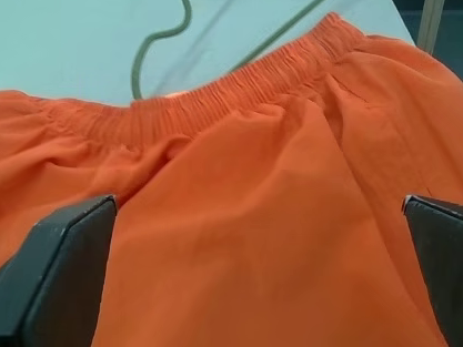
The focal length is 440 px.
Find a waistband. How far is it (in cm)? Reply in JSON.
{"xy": [146, 121], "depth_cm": 24.0}
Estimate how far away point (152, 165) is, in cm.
22.1
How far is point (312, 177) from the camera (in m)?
0.191
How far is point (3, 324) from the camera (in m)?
0.060
